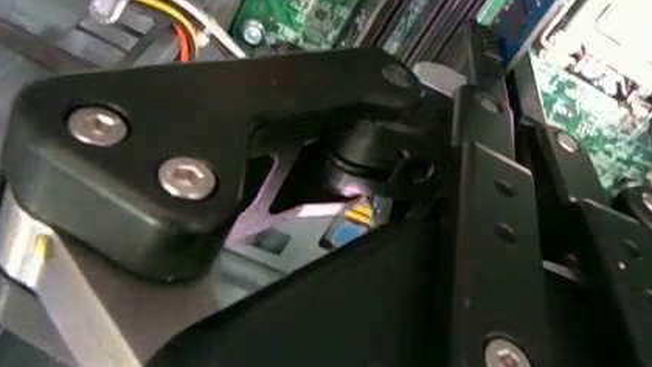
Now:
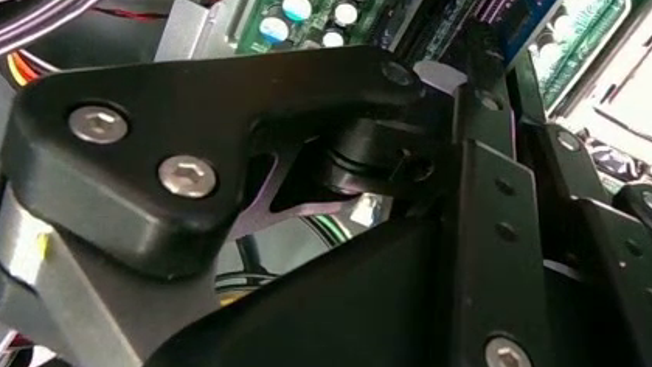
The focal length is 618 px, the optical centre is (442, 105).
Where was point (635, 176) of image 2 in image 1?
[625, 95]
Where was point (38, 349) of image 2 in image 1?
hidden
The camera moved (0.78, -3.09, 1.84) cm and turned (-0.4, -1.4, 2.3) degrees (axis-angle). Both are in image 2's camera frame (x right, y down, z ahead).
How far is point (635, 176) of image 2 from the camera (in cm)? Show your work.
In image 1: (625, 95)
Lens distortion: small
Without the rotation = (625, 95) rotated by (0.4, 1.4, -2.3) degrees = (641, 83)
Parallax in y = 83 - 176 = -93 px
Pixels from centre = 83 - 105 = -22 px
Depth = (focal length * move down - pixels from centre * move ahead) / parallax = (618 * (-3.09) - (-22) * 1.84) / (-93) = (-1909.62 - (-40.48)) / (-93) = -1869.14 / (-93) = 20.1 cm
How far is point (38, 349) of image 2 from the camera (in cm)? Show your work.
In image 1: hidden, so can't triangulate
Depth: about 16.1 cm
